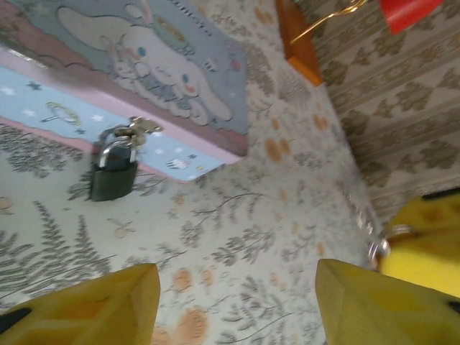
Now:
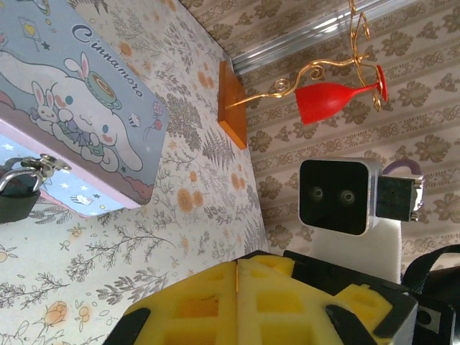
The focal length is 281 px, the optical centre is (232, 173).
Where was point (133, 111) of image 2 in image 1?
[207, 54]
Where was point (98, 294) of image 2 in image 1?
[214, 257]
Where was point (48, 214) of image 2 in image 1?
[149, 185]
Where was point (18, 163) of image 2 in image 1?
[111, 135]
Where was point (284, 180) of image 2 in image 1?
[371, 110]
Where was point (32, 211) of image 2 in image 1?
[134, 185]
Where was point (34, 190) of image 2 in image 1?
[131, 161]
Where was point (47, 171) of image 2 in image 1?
[140, 137]
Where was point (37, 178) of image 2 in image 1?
[131, 148]
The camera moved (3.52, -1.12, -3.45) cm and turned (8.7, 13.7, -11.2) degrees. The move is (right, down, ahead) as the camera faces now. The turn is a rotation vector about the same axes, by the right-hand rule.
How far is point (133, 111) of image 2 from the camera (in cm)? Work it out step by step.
Match in image 1: (207, 54)
Lens distortion: small
Corrected for the turn = (207, 54) rotated by (-8.7, -13.7, 11.2) degrees = (160, 89)
Shift in x = 160 - 133 = 27 px
Pixels from centre = 160 - 232 = -72 px
Depth = (focal length · move right - pixels from centre · move ahead) / shift = (281 · 3.52 - (-72) · (-3.45)) / 27 = (989.12 - 248.4) / 27 = 740.72 / 27 = 27.4 cm
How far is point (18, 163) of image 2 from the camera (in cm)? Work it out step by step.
Match in image 1: (111, 135)
Lens distortion: small
Corrected for the turn = (111, 135) rotated by (-8.7, -13.7, 11.2) degrees = (31, 143)
Shift in y = 143 - 163 = -20 px
Pixels from centre = 143 - 173 = -30 px
Depth = (focal length · move down - pixels from centre · move ahead) / shift = (281 · (-1.12) - (-30) · (-3.45)) / (-20) = (-314.72 - 103.5) / (-20) = -418.22 / (-20) = 20.9 cm
